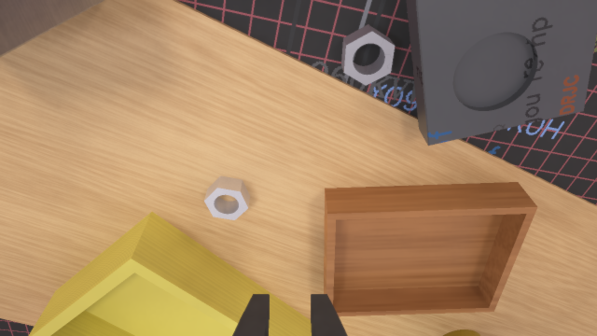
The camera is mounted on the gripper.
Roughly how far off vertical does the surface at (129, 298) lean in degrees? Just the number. 90
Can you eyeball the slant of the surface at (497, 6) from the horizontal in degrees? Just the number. 0
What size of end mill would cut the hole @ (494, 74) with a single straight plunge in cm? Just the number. 3
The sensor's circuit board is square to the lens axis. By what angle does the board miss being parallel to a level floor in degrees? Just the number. 35
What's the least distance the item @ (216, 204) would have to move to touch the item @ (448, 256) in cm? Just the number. 4
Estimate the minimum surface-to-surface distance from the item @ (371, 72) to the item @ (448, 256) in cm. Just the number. 6
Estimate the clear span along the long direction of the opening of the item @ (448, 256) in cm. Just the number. 9
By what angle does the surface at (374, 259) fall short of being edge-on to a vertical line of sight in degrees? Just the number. 90
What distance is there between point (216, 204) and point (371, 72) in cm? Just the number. 10
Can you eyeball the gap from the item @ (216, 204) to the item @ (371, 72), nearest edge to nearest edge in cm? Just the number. 8
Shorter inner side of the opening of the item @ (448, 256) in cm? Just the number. 7
